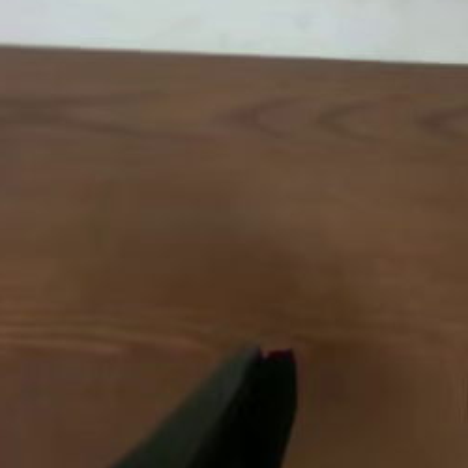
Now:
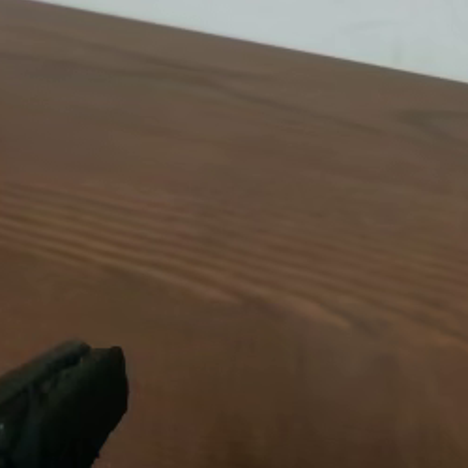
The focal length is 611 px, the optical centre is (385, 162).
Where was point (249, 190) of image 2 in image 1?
[113, 237]
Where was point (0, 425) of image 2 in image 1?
on the gripper
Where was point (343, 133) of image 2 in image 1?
[183, 151]
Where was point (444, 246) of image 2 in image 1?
[277, 254]
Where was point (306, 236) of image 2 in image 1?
[168, 274]
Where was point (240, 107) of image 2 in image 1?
[86, 141]
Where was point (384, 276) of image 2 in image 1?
[233, 296]
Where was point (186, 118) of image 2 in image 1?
[39, 169]
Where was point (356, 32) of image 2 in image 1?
[178, 28]
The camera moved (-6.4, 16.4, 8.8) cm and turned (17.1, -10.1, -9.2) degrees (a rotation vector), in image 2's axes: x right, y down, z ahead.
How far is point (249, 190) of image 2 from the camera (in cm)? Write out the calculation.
Same point in image 1: (113, 237)
Lens distortion: small
With the camera's turn undone = (113, 237) rotated by (-17.1, 10.1, 9.2) degrees = (196, 385)
Shift in y = 385 - 190 = 195 px
Pixels from centre = 385 - 162 = 223 px
Depth = (focal length * move down - pixels from centre * move ahead) / shift = (611 * 16.4 - 223 * 8.8) / 195 = (10020.4 - 1962.4) / 195 = 8058 / 195 = 41.3 cm
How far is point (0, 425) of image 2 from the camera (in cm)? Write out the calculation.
Same point in image 1: it moves with the camera, so can't triangulate
Depth by eye: about 6.9 cm
